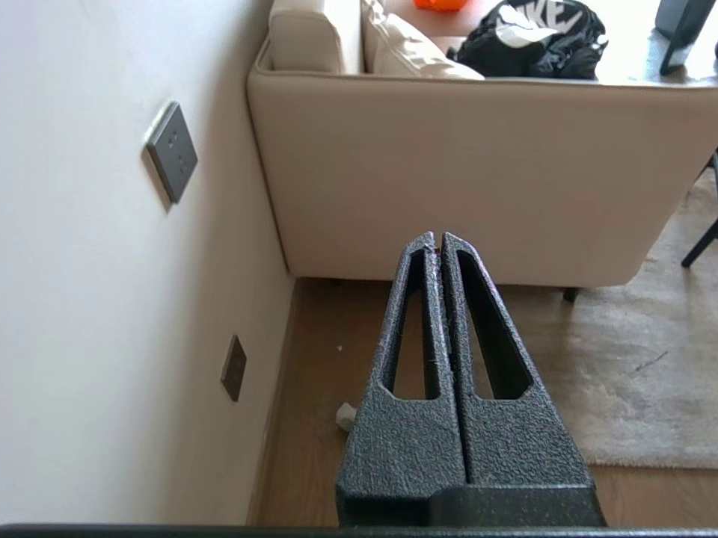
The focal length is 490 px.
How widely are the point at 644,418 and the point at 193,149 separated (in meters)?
1.112

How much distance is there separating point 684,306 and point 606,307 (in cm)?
22.2

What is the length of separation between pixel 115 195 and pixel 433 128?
55.4cm

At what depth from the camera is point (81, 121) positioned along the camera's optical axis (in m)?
0.408

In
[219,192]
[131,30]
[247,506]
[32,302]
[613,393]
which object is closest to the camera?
[32,302]

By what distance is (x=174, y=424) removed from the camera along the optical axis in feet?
1.968

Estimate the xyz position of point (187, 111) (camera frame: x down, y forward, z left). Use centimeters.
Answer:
(-19.1, 61.0, 20.7)

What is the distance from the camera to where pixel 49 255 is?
1.236 ft

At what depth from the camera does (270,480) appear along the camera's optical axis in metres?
1.049

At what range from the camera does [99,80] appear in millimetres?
432

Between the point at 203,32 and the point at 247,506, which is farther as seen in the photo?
the point at 247,506

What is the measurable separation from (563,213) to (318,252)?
1.781 feet

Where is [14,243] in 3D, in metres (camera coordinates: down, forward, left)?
(-0.017, 0.344, 0.230)

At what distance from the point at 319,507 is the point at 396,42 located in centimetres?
98.0

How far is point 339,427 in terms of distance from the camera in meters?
1.096

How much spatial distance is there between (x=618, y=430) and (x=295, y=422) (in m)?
0.748

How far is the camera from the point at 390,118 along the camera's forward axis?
0.845 meters

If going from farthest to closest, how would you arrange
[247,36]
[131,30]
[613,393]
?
[613,393]
[247,36]
[131,30]

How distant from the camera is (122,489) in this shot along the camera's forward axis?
1.606ft

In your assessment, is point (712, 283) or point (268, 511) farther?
point (712, 283)

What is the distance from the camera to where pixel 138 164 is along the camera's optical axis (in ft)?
1.636

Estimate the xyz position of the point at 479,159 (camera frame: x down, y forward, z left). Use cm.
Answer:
(-20.3, 89.5, -22.5)
